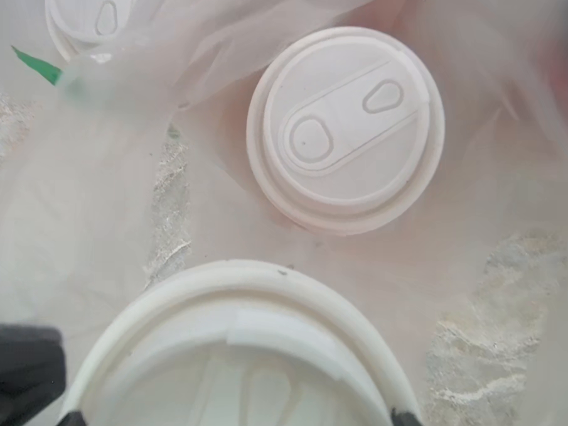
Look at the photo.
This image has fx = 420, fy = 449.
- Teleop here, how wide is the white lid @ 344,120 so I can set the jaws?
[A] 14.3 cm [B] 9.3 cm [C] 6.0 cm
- [B] 9.3 cm
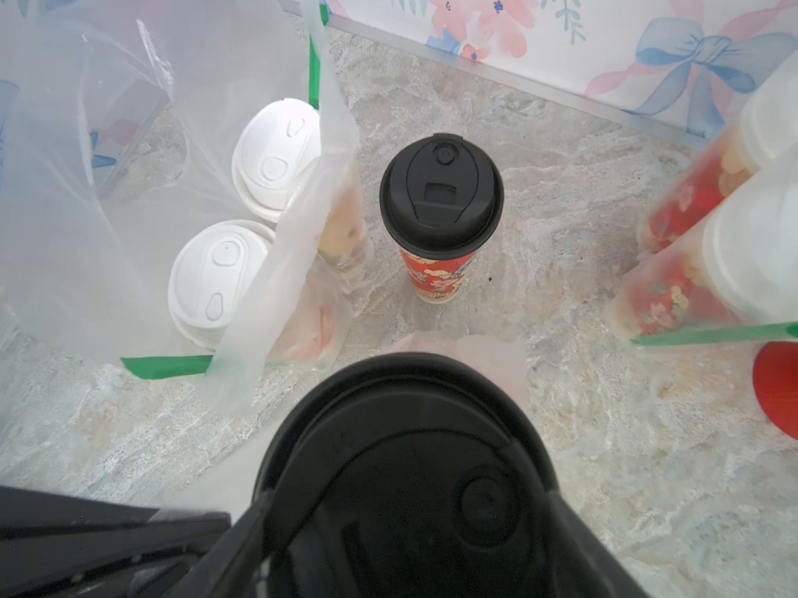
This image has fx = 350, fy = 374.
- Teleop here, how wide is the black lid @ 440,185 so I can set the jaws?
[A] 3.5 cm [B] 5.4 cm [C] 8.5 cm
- [C] 8.5 cm
